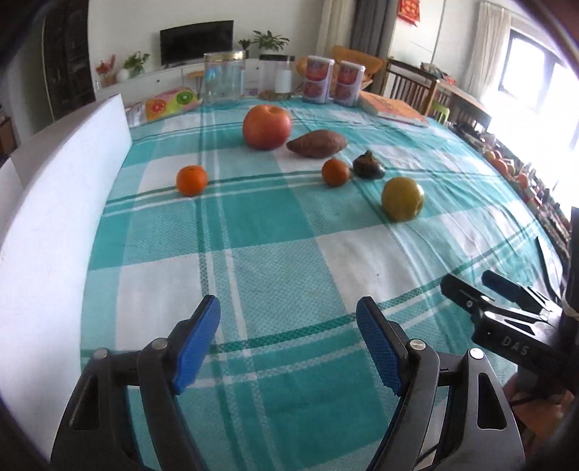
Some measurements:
Between the spot at pixel (372, 101) and the checked tablecloth near (275, 253), the one that comes first in depth is the checked tablecloth near (275, 253).
Of the spot at pixel (288, 244) and the spot at pixel (284, 131), the shallower in depth is the spot at pixel (288, 244).
The picture puts the spot at pixel (173, 92) at a depth of 36.1 cm.
Checking the spot at pixel (320, 248) against the spot at pixel (135, 162), the one with less depth is the spot at pixel (320, 248).
The z-distance from the camera to the spot at pixel (389, 247) is 19.8 cm.
